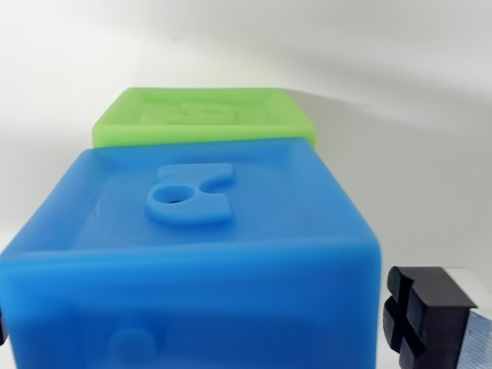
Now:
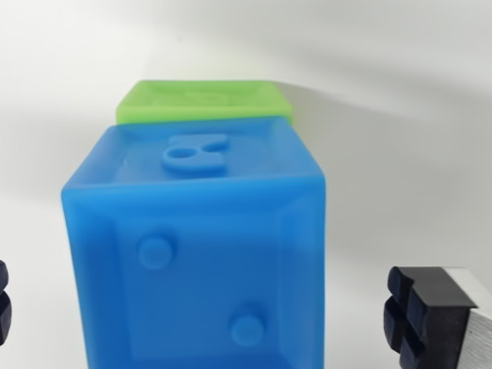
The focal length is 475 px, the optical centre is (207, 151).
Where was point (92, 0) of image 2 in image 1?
out of view
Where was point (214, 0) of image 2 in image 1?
out of view
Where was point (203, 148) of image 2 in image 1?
[202, 185]
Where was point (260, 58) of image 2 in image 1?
[268, 63]
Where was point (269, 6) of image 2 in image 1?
[280, 0]
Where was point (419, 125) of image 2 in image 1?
[454, 141]
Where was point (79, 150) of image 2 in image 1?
[57, 169]
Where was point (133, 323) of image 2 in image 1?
out of view
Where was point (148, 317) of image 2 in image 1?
out of view
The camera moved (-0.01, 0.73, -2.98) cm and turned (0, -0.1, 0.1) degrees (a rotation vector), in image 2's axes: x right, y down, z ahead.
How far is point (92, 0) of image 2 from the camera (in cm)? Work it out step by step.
Same point in image 1: out of view, so can't triangulate
Depth by eye ~ 19.0 cm
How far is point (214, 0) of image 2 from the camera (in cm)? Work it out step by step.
Same point in image 1: out of view, so can't triangulate
Depth by eye ~ 19.0 cm
